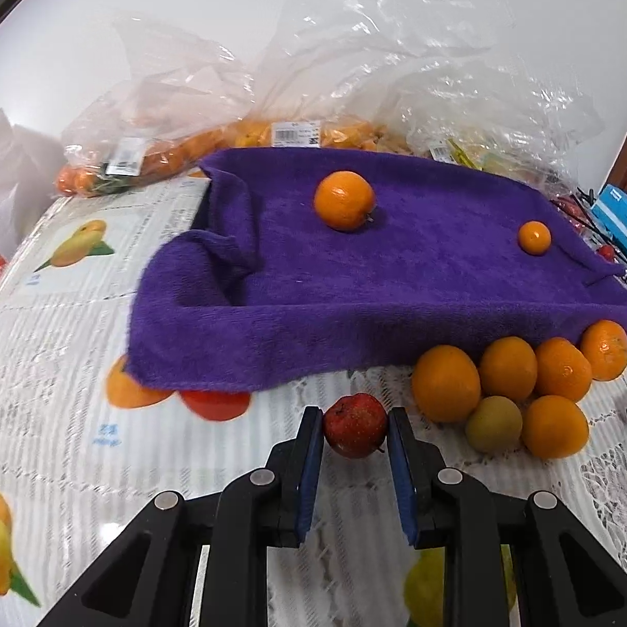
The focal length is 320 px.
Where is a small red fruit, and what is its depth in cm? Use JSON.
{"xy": [356, 424], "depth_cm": 10.6}
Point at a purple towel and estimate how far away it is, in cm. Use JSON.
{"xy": [386, 287], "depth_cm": 19.1}
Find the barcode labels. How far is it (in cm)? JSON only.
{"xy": [296, 133], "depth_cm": 29.3}
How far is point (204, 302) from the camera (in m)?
0.13
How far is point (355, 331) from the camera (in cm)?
13.5
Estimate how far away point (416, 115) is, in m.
0.27
